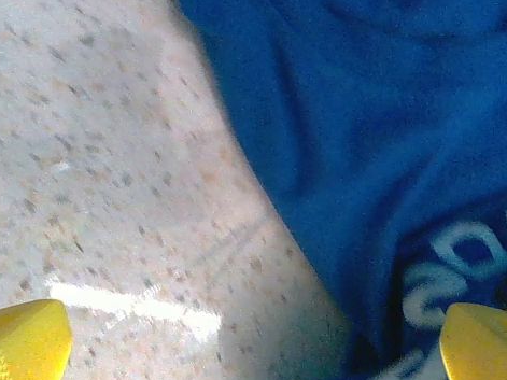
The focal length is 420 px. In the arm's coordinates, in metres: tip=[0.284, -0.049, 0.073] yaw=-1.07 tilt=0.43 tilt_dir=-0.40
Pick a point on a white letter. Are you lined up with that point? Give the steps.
White letter: pixel (444, 283)
Where the gripper would land: (196, 230)
Error right in the picture ≈ 0.080 m
Error up in the picture ≈ -0.018 m
Picture right, in the arm's axes = (cos(yaw), sin(yaw)) = (cos(-1.07), sin(-1.07)) = (0.480, -0.877)
Picture up, in the arm's axes = (-sin(yaw), cos(yaw)) = (0.877, 0.480)
Move = error right × picture right + error up × picture up = 0.080 × (0.480, -0.877) + (-0.018) × (0.877, 0.480) = (0.023, -0.079) m
Goal = tip + move = (0.284, -0.049) + (0.023, -0.079) = (0.307, -0.128) m
Distance to move = √(0.023² + (-0.079)²) = 0.082 m
Lined up (within 0.02 m)? 0.082 ≥ 0.02, so no
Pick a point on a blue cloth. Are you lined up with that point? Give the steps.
Blue cloth: pixel (400, 56)
Where the gripper would land: (196, 230)
Error right in the picture ≈ 0.065 m
Error up in the picture ≈ 0.060 m
Picture right, in the arm's axes = (cos(yaw), sin(yaw)) = (cos(-1.07), sin(-1.07)) = (0.480, -0.877)
Picture up, in the arm's axes = (-sin(yaw), cos(yaw)) = (0.877, 0.480)
Move = error right × picture right + error up × picture up = 0.065 × (0.480, -0.877) + 0.060 × (0.877, 0.480) = (0.084, -0.028) m
Goal = tip + move = (0.284, -0.049) + (0.084, -0.028) = (0.368, -0.077) m
Distance to move = √(0.084² + (-0.028)²) = 0.089 m
Lined up (within 0.02 m)? 0.089 ≥ 0.02, so no
